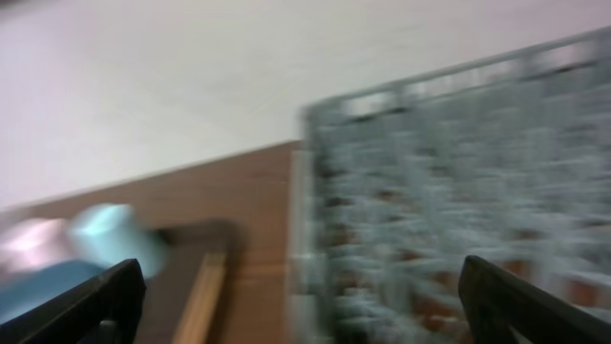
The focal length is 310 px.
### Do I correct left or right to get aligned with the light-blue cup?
Left.

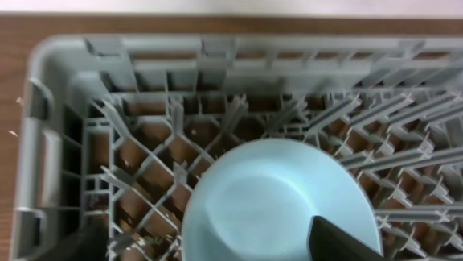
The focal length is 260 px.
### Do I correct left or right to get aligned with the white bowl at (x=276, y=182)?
Right.

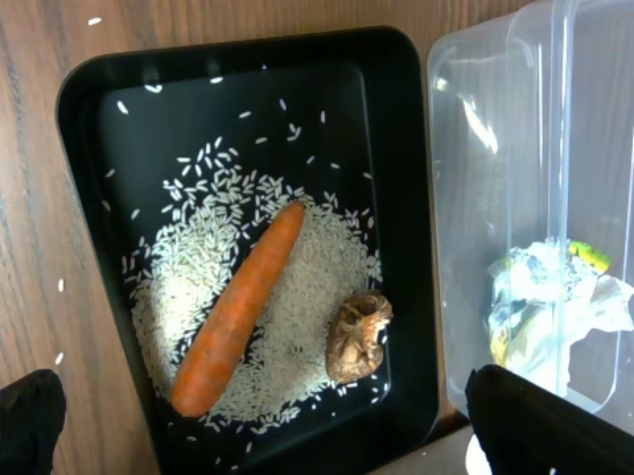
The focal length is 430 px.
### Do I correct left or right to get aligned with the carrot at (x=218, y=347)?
Left.

